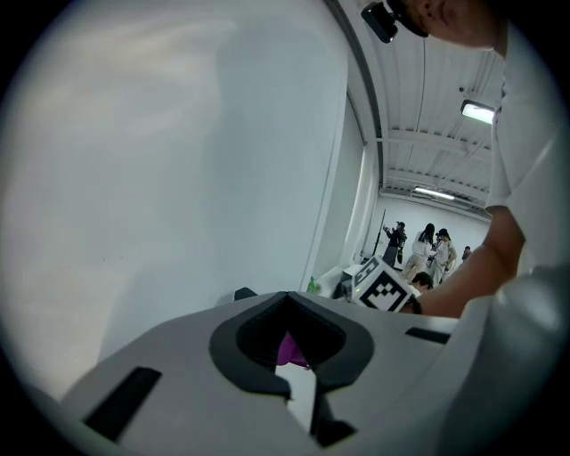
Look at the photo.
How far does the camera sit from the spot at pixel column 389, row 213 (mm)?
4391 millimeters
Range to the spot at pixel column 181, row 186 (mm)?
192 millimeters
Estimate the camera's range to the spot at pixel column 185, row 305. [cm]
23 centimeters
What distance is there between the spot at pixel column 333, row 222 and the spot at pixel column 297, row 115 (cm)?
134 centimeters
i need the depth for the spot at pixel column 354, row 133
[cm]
161 centimeters
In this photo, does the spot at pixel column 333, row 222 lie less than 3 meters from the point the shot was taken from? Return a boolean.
True
